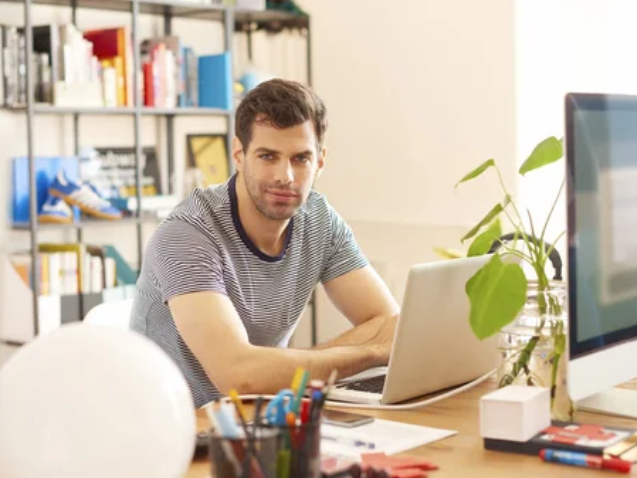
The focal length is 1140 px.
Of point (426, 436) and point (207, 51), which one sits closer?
point (426, 436)

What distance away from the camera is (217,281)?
7.68 ft

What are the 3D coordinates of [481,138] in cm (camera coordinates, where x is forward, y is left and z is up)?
(446, -63, 39)

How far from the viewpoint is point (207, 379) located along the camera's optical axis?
244 centimetres

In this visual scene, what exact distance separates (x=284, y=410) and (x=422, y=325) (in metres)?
0.60

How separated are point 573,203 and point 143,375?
26.8 inches

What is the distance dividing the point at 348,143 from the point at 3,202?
13.5 ft

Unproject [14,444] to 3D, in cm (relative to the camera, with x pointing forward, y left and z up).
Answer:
(114, 31, -21)

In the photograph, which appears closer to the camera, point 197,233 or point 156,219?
point 197,233

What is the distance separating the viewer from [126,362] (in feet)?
3.85

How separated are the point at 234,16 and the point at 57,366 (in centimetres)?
394

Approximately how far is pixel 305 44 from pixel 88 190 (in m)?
1.37

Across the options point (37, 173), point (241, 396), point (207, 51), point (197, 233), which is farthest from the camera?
point (207, 51)

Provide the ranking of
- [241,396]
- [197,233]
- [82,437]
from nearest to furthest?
[82,437]
[241,396]
[197,233]

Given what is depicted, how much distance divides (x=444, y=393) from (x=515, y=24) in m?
2.61

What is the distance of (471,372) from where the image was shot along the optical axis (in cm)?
209

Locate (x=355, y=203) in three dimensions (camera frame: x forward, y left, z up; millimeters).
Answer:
(4944, -159, 153)

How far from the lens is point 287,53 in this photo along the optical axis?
5164mm

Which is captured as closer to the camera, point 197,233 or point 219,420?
point 219,420

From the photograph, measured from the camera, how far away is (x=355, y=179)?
494 cm

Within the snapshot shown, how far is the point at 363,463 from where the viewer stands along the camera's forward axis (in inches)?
56.2

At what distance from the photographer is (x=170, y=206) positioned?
460 cm

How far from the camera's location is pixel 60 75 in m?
4.14
